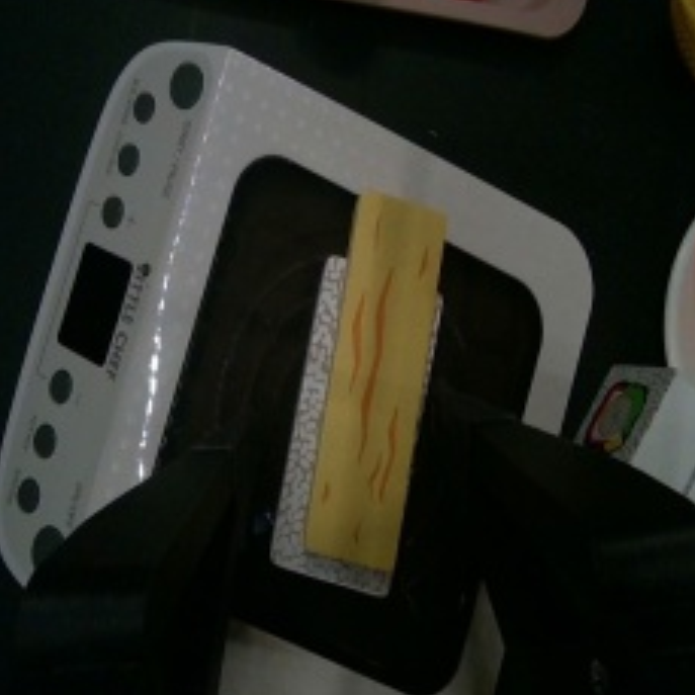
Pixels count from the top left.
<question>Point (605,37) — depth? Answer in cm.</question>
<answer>I'd say 19.0 cm.</answer>
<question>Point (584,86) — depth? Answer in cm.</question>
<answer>I'd say 18.9 cm.</answer>
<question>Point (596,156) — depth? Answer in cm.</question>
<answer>I'd say 18.9 cm.</answer>
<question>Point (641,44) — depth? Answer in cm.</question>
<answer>I'd say 19.1 cm.</answer>
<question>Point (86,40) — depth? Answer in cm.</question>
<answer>I'd say 17.3 cm.</answer>
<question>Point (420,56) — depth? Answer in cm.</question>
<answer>I'd say 18.3 cm.</answer>
